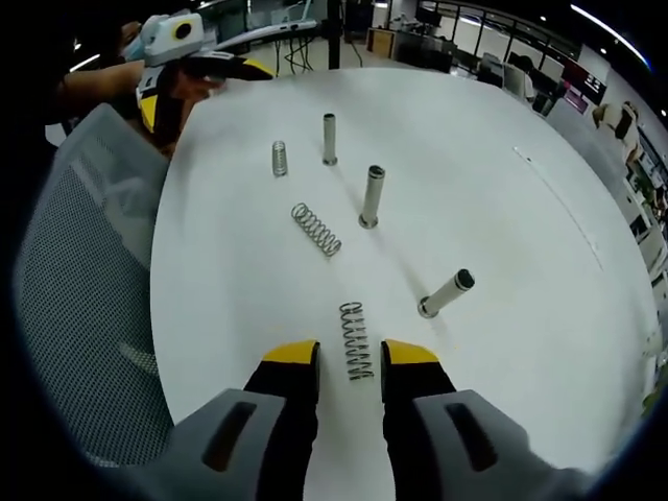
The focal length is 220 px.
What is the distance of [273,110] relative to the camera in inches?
12.48

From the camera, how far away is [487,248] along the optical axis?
178 mm

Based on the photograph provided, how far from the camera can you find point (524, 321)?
139 millimetres

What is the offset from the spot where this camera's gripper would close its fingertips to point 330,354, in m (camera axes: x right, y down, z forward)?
(-0.012, 0.008, 0.007)

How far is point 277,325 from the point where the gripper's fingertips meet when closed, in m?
0.053

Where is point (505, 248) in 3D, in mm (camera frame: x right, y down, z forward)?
(162, 2, 178)

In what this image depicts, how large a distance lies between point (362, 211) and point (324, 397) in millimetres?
152

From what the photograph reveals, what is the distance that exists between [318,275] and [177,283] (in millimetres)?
128

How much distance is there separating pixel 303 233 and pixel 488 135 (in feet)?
1.281

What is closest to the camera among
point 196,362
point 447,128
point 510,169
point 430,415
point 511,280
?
point 430,415

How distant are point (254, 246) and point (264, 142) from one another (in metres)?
0.165

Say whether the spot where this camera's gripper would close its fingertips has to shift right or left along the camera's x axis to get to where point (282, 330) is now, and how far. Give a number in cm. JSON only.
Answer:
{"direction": "left", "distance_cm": 4.6}

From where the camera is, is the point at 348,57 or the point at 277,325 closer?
the point at 277,325

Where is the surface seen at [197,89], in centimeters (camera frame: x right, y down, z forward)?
(-21.2, -23.1, 20.6)

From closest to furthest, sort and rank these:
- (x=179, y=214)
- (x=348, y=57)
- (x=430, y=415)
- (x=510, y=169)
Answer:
(x=430, y=415) < (x=179, y=214) < (x=510, y=169) < (x=348, y=57)

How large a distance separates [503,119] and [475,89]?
0.259 metres

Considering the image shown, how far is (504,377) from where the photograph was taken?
0.380 ft

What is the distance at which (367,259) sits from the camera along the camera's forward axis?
0.170m

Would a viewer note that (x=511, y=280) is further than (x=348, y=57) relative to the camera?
No

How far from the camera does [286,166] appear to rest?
0.225m

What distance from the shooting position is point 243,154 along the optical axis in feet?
0.800

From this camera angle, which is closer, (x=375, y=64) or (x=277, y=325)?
(x=277, y=325)

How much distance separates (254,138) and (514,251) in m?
0.349

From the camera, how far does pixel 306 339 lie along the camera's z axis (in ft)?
0.449

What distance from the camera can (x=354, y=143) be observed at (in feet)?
0.835

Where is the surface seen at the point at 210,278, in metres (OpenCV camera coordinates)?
(-0.109, 0.025, 0.157)

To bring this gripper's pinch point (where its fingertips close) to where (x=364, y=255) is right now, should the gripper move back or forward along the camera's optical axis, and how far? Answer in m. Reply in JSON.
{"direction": "forward", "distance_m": 0.046}
